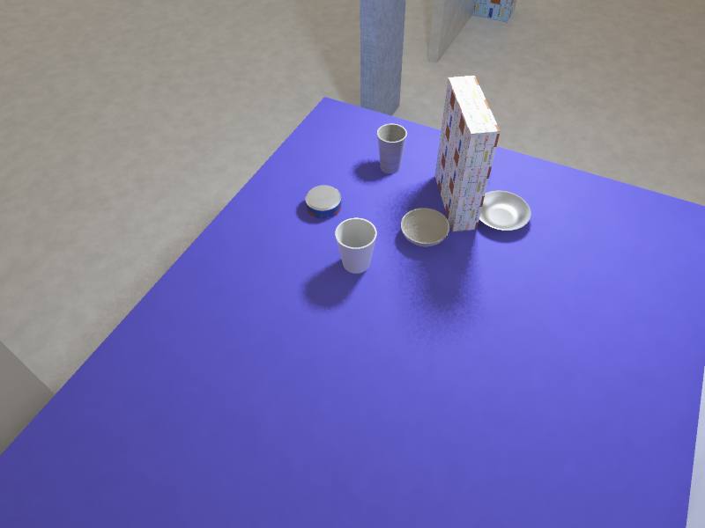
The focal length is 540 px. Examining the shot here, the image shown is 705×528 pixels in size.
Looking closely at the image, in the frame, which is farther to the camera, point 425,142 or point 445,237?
point 425,142

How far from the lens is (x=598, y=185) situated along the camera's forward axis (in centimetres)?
133.5

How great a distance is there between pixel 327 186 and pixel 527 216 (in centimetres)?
47.0

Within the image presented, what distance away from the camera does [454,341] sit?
1067 mm

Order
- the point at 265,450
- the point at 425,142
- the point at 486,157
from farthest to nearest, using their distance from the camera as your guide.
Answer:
1. the point at 425,142
2. the point at 486,157
3. the point at 265,450

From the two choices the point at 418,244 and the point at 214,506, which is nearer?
the point at 214,506

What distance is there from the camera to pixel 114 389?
3.327 feet

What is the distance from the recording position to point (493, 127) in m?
1.04

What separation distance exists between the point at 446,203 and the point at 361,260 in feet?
0.92

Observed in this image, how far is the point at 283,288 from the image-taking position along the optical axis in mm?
1154

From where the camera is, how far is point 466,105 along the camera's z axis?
1086 millimetres

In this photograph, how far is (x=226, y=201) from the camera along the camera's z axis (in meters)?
2.37

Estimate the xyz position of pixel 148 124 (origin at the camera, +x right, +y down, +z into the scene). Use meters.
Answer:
(-1.022, -0.700, 2.721)

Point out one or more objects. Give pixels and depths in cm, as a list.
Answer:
- bowl (425,227): 125.1 cm
- cup (391,149): 130.0 cm
- can (323,201): 126.5 cm

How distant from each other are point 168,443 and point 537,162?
1075mm

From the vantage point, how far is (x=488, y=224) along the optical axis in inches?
48.11

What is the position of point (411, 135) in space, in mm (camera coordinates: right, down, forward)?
(161, -349, 1469)

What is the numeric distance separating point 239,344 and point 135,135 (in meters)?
1.97
